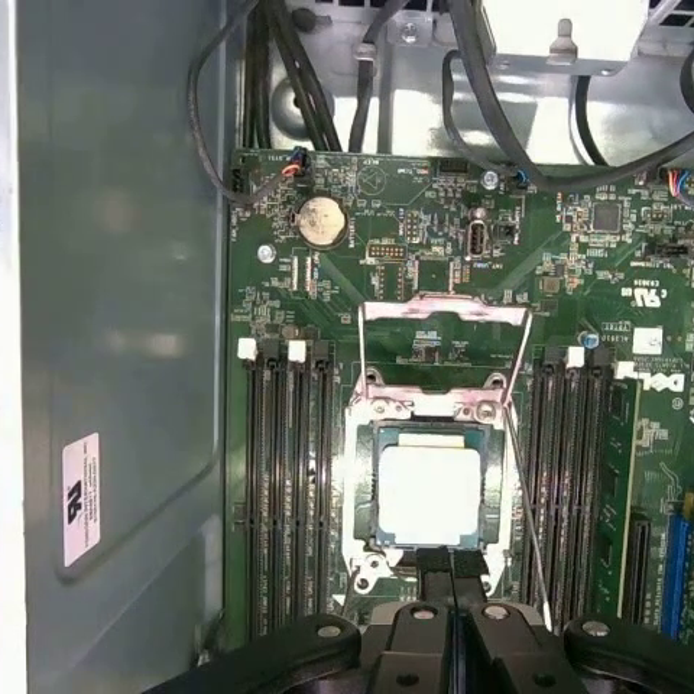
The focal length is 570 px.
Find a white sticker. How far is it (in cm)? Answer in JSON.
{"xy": [80, 456], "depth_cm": 14.5}
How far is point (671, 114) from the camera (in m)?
0.264
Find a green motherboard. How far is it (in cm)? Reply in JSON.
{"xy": [629, 295], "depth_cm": 25.7}
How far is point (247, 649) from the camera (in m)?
0.098
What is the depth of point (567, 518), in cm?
26.3
